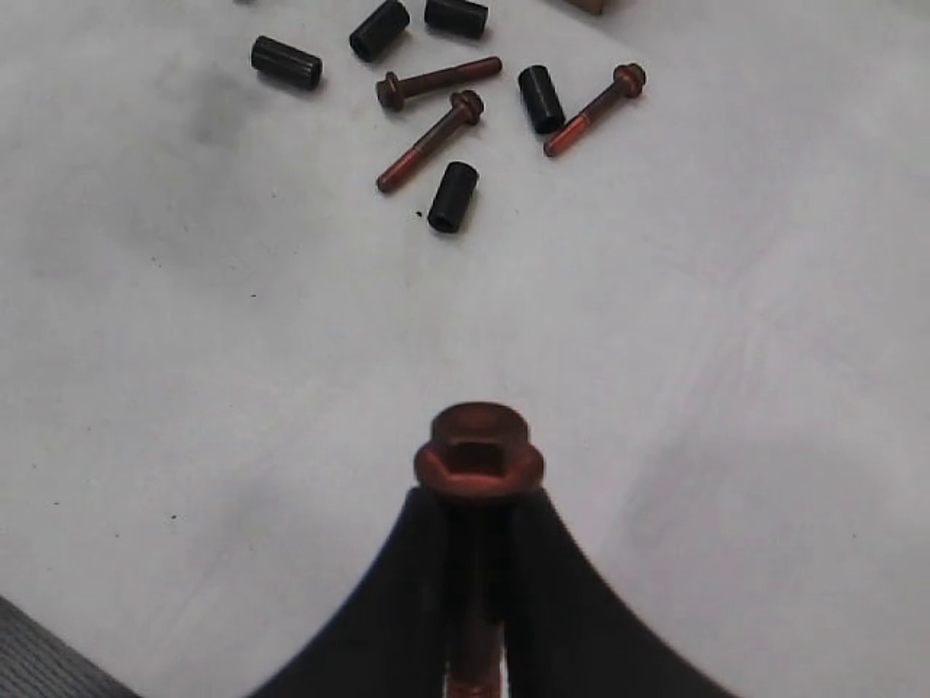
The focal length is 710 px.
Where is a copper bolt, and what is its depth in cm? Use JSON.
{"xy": [628, 83], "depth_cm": 41.6}
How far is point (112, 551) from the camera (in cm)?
31.3
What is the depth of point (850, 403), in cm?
37.7
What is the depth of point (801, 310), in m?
0.393
